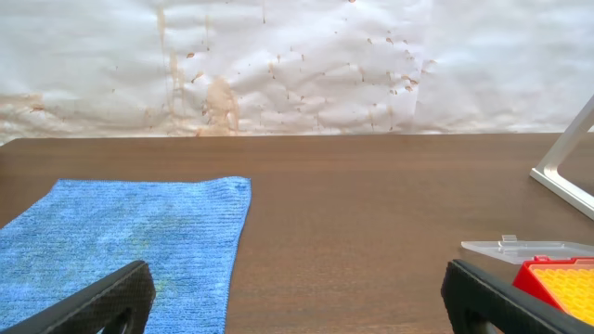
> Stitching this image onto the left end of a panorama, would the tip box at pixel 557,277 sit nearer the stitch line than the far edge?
Yes
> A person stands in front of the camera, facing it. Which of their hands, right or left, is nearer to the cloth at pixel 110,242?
Right
